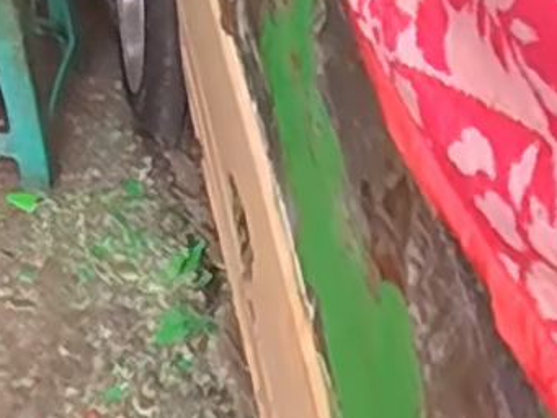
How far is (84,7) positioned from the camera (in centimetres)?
196.4

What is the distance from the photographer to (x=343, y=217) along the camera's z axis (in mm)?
765

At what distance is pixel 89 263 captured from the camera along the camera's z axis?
1.617 m

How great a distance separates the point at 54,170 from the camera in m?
1.707

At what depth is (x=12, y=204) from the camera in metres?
1.650

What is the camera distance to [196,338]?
1.550 metres

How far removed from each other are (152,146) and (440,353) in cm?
119.9

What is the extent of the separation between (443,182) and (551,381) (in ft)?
0.428

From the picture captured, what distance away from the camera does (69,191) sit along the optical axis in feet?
5.546

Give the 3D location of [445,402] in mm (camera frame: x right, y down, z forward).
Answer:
(97, 114, 618)

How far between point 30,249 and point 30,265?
0.114 ft

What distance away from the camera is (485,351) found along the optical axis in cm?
56.3

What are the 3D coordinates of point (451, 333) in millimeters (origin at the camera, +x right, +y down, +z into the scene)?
(99, 72, 603)

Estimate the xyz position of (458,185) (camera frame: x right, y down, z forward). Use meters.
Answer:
(0.097, -0.014, 0.560)

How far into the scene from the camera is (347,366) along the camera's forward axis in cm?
80.5
